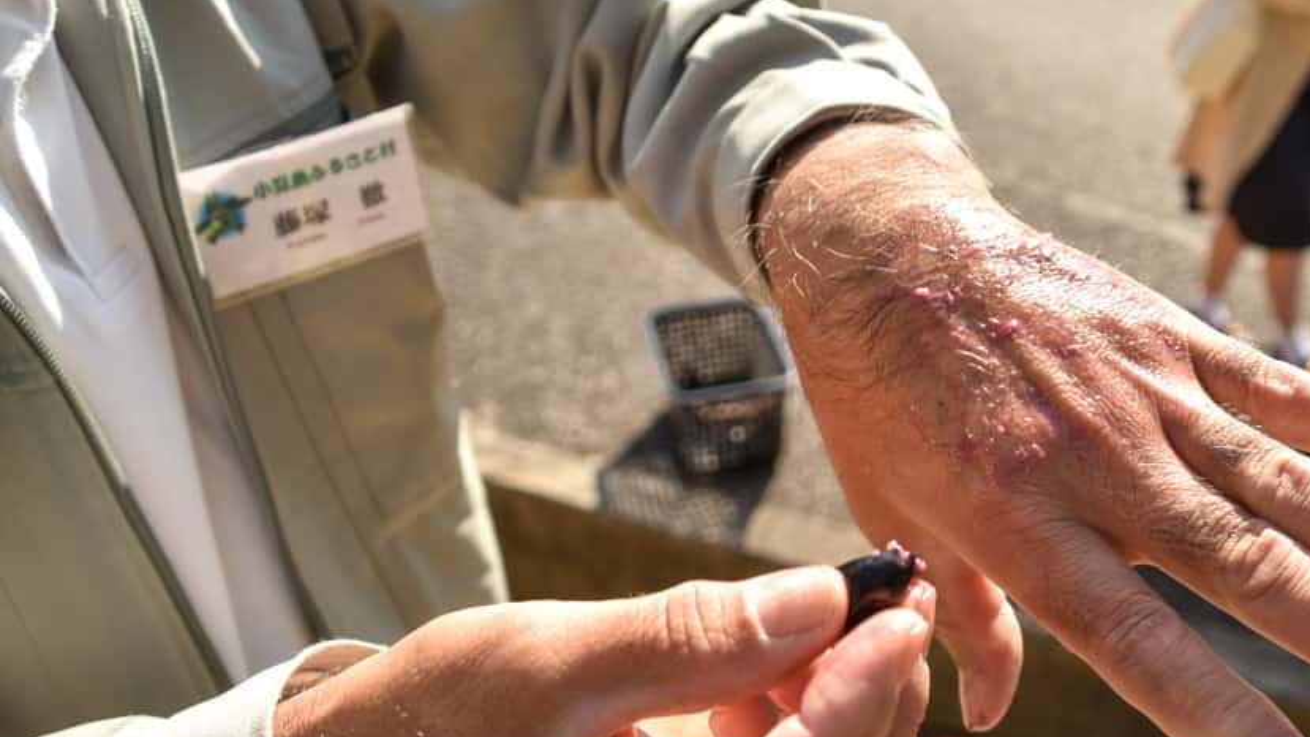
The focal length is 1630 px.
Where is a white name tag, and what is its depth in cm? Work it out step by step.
Location: (307, 206)
Opposite edges: (199, 245), (413, 163)
Apparent span = √((413 − 199)² + (245 − 163)²) = 229 px
Physical span ≈ 8.3 cm
Distance = focal length × physical span / apparent span = 1630 × 8.3 / 229 = 59.1 cm
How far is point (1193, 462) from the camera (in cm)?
51.7
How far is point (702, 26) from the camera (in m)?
0.609
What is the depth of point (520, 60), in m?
0.624
